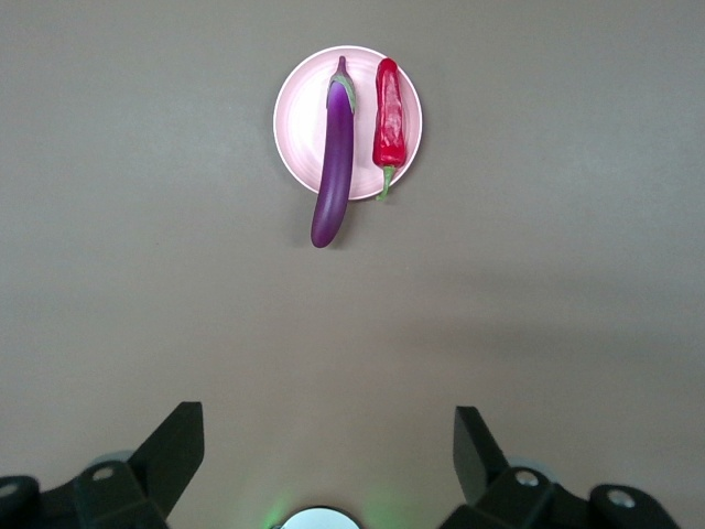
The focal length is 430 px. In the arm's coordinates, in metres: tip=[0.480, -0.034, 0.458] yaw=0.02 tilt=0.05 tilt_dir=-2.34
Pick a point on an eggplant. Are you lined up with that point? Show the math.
Eggplant: at (336, 175)
Where the gripper would land: (361, 272)
Gap right in the image ≈ -0.025 m
Gap up in the image ≈ 0.133 m
Image right, in the arm's axes = (cos(yaw), sin(yaw)) = (cos(0.02), sin(0.02)) = (1.000, 0.020)
Image up, in the arm's axes = (-sin(yaw), cos(yaw)) = (-0.020, 1.000)
Move = gap right * image right + gap up * image up = -0.025 * (1.000, 0.020) + 0.133 * (-0.020, 1.000) = (-0.028, 0.133) m
New position = tip + move = (0.480, -0.034) + (-0.028, 0.133) = (0.452, 0.099) m
Length of the move = sqrt((-0.028)^2 + 0.133^2) = 0.136 m
Lined up (within 0.02 m)? 0.136 >= 0.02, so no
